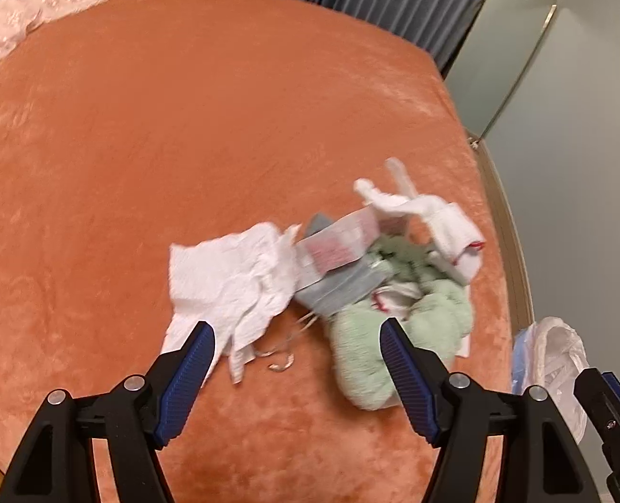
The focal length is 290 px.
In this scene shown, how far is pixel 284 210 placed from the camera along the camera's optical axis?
0.347 meters

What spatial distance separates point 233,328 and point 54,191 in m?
0.284

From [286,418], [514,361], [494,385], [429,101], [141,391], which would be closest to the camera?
[141,391]

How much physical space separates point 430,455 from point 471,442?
270mm

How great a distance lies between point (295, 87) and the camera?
0.509 m

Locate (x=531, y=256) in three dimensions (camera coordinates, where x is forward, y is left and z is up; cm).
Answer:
(116.8, -111.2, -3.4)

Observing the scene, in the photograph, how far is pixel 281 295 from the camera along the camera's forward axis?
0.800 ft

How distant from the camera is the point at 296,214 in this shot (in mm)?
348

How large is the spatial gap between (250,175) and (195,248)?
13.2cm

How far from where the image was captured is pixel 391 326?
0.360 ft

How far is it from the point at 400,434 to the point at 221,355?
19.5 centimetres

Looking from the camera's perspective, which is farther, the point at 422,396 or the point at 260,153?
the point at 260,153

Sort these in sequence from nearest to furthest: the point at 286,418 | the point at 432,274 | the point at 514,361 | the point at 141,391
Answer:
the point at 141,391
the point at 286,418
the point at 432,274
the point at 514,361

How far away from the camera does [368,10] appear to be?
135.0 cm

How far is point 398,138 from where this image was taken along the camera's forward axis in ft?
1.703

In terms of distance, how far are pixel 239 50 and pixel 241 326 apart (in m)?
0.615

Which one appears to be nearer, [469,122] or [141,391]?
[141,391]

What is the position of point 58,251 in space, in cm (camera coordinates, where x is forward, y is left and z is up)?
(22.6, 26.3, -0.2)

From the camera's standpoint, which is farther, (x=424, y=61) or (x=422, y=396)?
(x=424, y=61)

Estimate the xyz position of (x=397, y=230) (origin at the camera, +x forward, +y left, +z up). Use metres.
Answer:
(0.308, -0.095, 0.023)

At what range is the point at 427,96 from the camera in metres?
0.722

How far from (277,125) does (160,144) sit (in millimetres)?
182

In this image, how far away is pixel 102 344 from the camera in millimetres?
205
